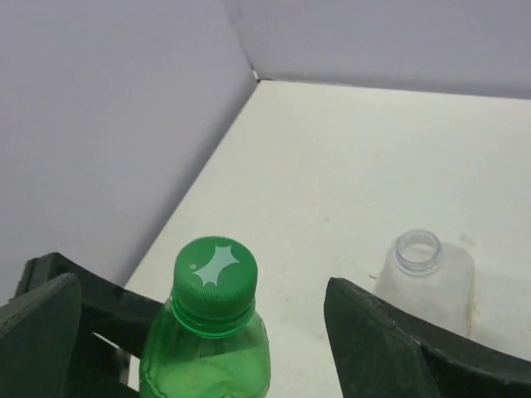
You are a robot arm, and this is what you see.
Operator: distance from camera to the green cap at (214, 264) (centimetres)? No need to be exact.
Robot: Approximately 15 cm.
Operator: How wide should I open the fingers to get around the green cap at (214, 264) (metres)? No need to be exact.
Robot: Just about 0.03 m.
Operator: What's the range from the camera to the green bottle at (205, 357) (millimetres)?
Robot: It's about 173 mm away.
